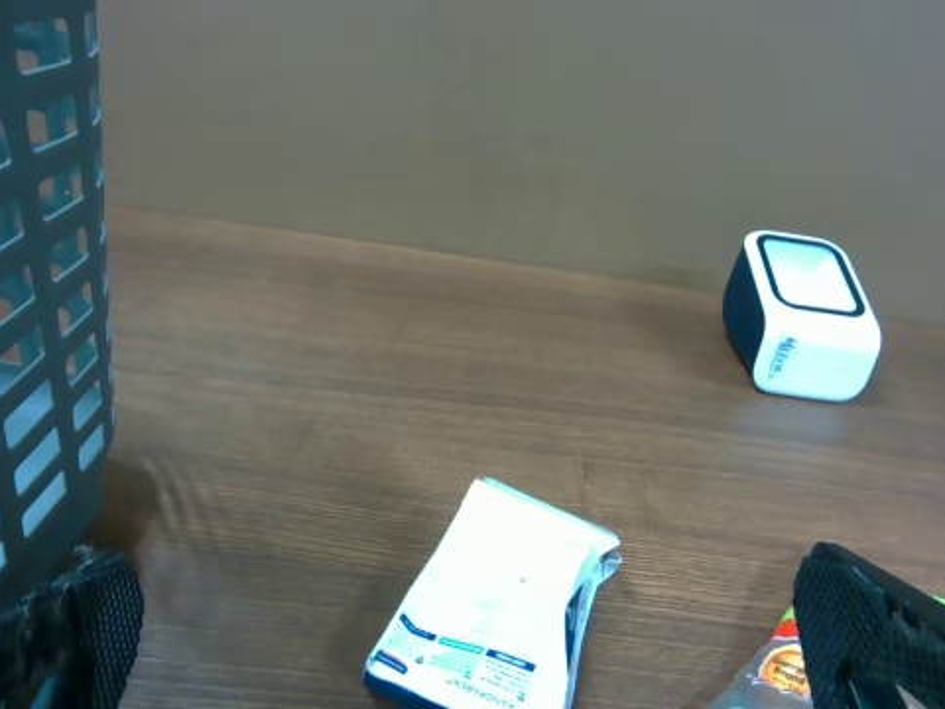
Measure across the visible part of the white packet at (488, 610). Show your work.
Real size ≈ 7.3 cm
Opposite edges: (418, 579), (580, 651)
Apparent size = √((580 − 418)² + (651 − 579)²) = 177 px
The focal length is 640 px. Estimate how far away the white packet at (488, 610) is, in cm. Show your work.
Distance from the camera = focal length × real size ÷ apparent size = 640 × 7.3 ÷ 177 = 26.4 cm
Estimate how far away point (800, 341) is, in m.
0.457
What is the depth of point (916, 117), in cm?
53.1
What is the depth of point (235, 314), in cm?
48.2
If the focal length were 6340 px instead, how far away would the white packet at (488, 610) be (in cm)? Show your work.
Distance from the camera = focal length × real size ÷ apparent size = 6340 × 7.3 ÷ 177 = 261.5 cm
